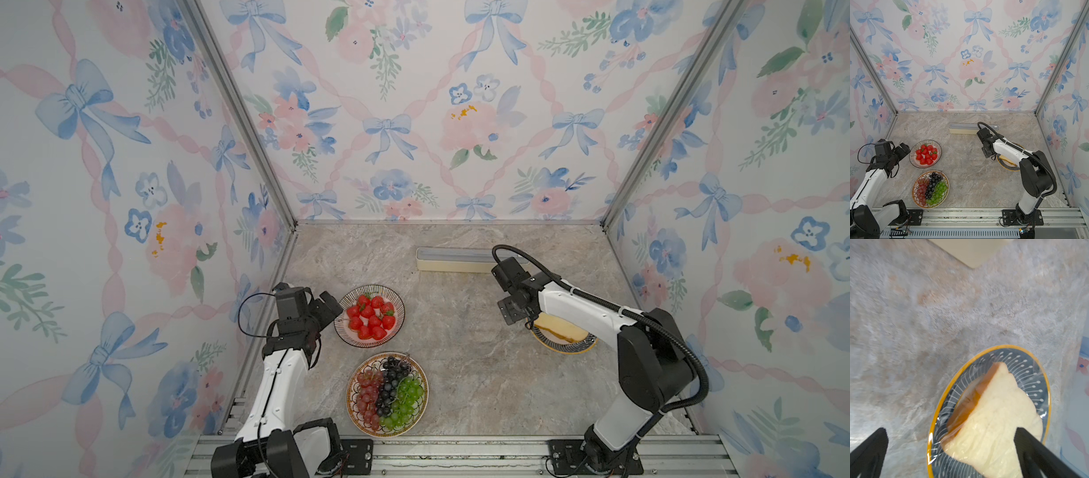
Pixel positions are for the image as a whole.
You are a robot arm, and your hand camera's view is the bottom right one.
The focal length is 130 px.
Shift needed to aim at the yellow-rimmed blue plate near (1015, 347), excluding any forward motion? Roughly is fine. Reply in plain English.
In the wrist camera view, aligning the jaws with the yellow-rimmed blue plate near (1015, 347) takes a move of 8 cm right and 2 cm up.
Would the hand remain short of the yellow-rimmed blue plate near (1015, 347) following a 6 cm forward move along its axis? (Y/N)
Y
